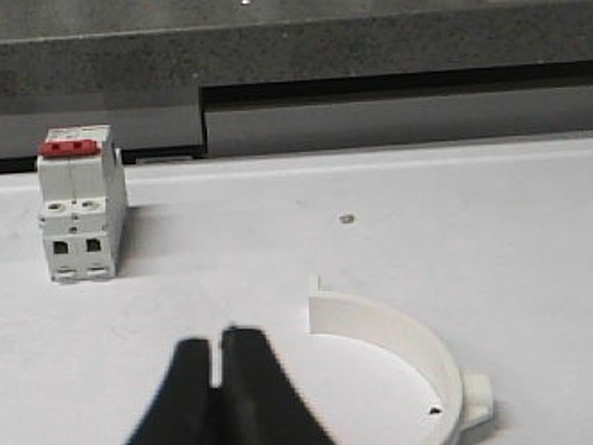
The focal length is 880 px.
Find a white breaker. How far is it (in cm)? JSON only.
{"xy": [81, 163], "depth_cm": 46.2}
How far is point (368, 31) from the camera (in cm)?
53.8
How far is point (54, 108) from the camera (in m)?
0.579
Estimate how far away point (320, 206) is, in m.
0.526
